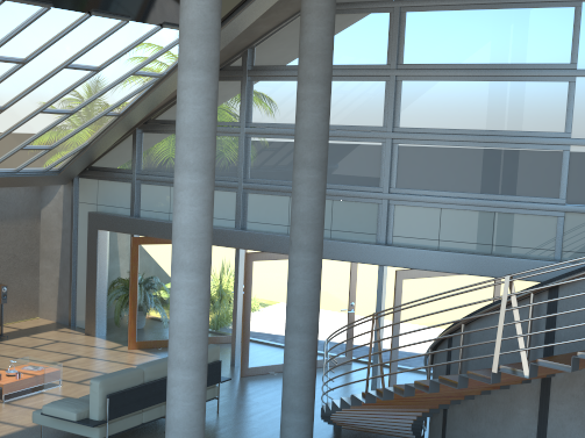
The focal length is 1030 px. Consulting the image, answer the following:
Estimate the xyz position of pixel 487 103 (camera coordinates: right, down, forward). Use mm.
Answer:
(2653, -1570, 14624)

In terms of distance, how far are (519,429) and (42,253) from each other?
12147 mm

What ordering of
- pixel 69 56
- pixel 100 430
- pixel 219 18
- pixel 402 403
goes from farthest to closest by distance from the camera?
pixel 69 56 > pixel 100 430 > pixel 402 403 > pixel 219 18

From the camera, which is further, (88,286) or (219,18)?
(88,286)

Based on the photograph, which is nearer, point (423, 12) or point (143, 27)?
point (143, 27)

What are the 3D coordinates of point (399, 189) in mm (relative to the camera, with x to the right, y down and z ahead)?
(1531, -415, 15238)

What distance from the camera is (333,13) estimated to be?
11379 mm

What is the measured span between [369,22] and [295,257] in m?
5.13

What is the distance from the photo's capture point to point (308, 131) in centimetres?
1140

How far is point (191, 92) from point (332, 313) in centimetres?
845

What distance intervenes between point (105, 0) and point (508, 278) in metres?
6.49

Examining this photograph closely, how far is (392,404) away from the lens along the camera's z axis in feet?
34.9

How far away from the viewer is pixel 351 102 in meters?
15.6

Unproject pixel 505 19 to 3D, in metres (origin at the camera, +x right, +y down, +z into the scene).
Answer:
(2.84, -2.69, 14.46)

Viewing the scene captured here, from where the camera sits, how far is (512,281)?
8472mm

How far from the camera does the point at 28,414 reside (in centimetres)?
1335

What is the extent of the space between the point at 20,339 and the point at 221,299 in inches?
145

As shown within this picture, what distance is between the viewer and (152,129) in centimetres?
1768

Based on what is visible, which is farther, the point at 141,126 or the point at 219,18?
the point at 141,126

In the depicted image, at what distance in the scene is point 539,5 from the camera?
14.3 m

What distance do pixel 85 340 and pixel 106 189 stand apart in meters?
2.77

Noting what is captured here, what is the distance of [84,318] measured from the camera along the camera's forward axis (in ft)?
62.9

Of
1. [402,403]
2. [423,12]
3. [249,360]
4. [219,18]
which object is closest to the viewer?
[219,18]
